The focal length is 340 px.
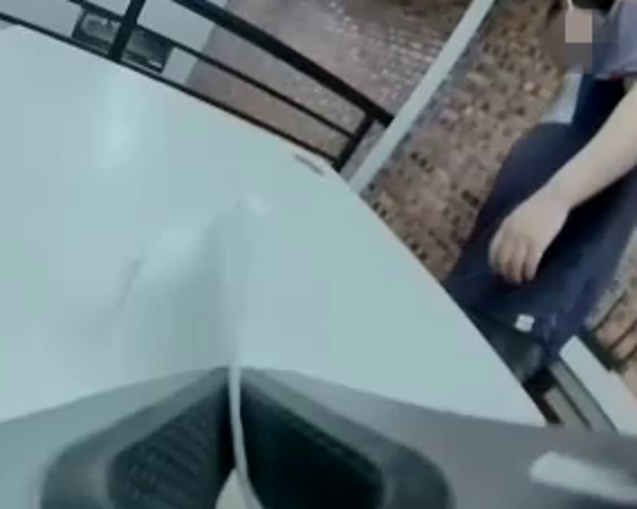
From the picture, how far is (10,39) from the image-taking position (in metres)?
0.23

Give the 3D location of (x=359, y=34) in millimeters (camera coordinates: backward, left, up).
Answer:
(-2124, -364, 1500)

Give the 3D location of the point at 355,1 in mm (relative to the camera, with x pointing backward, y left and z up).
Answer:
(-2186, -384, 1859)

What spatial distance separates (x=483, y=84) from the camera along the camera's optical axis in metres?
1.50

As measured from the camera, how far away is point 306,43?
2515 mm

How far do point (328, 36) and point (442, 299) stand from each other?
8.431 feet

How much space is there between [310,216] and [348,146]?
1.55 metres

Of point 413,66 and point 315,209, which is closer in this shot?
point 315,209

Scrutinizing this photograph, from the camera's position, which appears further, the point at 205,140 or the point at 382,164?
the point at 382,164

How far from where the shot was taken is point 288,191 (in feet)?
1.29

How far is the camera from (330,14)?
2354 mm

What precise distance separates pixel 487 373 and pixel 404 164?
1.55 m

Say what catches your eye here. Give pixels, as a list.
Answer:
- tissue (227,274)

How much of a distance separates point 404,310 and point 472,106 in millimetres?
1551

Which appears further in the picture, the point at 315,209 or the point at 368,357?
the point at 315,209

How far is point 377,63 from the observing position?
1987 millimetres

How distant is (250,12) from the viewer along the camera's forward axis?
11.014 ft

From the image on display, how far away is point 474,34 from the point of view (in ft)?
4.85
